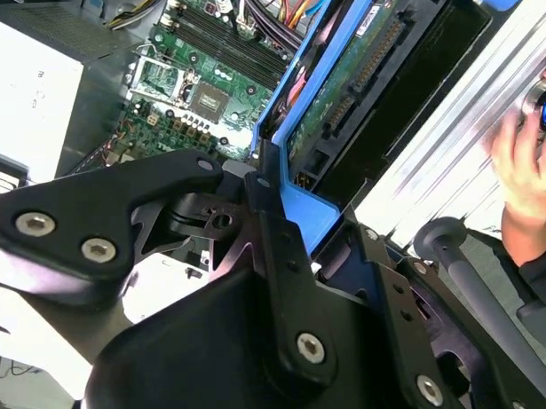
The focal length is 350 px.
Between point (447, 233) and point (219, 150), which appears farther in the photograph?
point (447, 233)

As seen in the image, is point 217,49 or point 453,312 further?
point 217,49

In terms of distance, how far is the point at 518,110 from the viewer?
0.448 meters

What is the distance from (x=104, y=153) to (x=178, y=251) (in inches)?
7.04

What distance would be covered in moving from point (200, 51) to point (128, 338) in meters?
0.396

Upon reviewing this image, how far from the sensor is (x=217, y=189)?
115 millimetres

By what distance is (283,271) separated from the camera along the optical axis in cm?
7.8

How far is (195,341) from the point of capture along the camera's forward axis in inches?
2.44

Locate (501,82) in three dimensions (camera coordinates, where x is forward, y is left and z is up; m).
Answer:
(0.430, -0.283, 0.151)

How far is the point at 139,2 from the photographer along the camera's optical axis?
374mm

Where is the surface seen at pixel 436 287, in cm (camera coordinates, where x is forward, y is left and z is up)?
(10.9, -5.1, -2.6)

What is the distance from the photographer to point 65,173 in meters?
0.352

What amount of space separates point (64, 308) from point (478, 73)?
49.5 cm

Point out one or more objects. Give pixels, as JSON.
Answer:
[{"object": "bare circuit board", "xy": [339, 77]}]

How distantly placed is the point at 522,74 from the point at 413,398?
496 millimetres

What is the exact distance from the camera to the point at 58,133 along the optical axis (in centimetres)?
30.3

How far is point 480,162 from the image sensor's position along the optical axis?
1.598 ft

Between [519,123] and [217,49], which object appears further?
[519,123]
